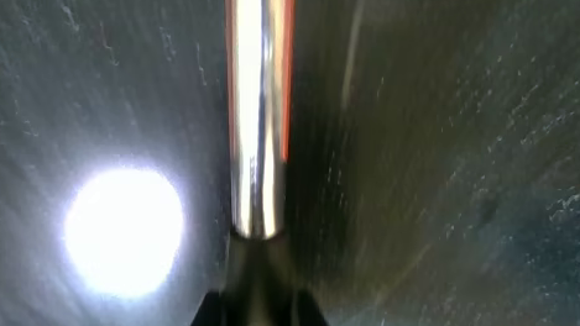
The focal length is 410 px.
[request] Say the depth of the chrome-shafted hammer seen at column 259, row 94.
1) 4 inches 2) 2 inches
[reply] 1) 4 inches
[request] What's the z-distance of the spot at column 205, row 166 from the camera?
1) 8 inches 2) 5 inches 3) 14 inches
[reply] 2) 5 inches
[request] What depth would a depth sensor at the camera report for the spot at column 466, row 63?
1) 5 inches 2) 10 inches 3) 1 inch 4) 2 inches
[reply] 1) 5 inches
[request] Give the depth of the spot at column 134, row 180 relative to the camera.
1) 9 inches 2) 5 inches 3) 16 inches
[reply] 2) 5 inches
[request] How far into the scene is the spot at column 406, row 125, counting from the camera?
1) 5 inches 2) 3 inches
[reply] 1) 5 inches
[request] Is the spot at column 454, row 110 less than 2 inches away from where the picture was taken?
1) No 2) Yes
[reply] 1) No
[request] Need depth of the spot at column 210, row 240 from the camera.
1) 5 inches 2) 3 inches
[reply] 1) 5 inches
